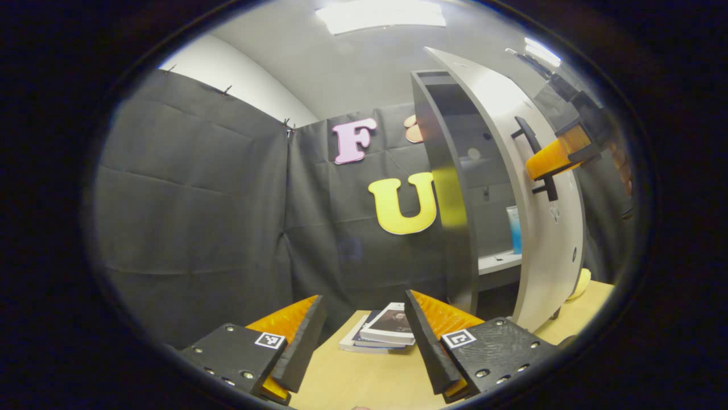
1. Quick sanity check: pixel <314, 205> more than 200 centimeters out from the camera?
No.
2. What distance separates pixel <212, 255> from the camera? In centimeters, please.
54.8 centimeters.
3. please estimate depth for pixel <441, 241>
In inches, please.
32.7 inches.
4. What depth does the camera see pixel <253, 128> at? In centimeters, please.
91.1 centimeters.
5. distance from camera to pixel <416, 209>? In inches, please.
35.3 inches.
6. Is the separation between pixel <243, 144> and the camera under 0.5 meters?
No.
